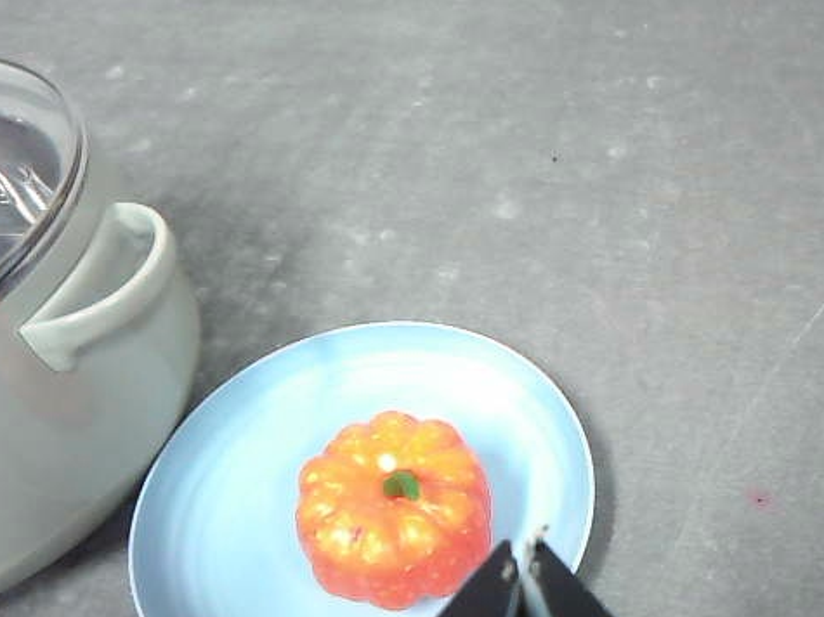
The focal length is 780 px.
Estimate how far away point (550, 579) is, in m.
0.110
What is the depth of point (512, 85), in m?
0.571
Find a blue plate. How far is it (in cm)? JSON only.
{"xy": [231, 536], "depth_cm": 35.6}
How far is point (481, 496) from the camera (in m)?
0.313
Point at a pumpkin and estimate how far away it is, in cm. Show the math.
Position in the image: (394, 510)
Edge pixels: (300, 542), (486, 480)
Apparent size = sqrt((486 - 300)^2 + (542 - 480)^2) = 196 px
True size ≈ 7.6 cm
Depth = focal length * true size / apparent size = 780 * 7.6 / 196 = 30.2 cm
